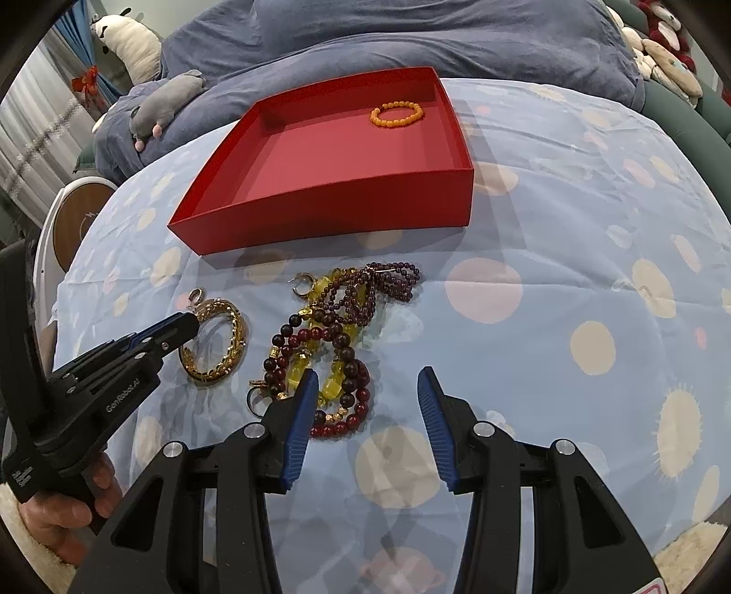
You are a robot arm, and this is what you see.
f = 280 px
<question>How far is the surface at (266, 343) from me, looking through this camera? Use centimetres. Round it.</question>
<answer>~18 cm</answer>
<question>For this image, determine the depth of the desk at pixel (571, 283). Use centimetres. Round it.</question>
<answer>~15 cm</answer>
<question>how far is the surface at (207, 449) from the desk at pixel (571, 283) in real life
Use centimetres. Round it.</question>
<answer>~21 cm</answer>
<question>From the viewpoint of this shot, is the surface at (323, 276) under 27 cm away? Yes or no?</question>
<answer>yes</answer>
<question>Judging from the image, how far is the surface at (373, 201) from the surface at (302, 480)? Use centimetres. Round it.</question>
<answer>~17 cm</answer>
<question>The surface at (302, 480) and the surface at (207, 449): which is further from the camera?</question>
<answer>the surface at (302, 480)</answer>
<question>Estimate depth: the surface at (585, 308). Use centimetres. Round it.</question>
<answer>~14 cm</answer>
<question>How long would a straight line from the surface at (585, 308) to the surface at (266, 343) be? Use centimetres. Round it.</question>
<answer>~21 cm</answer>
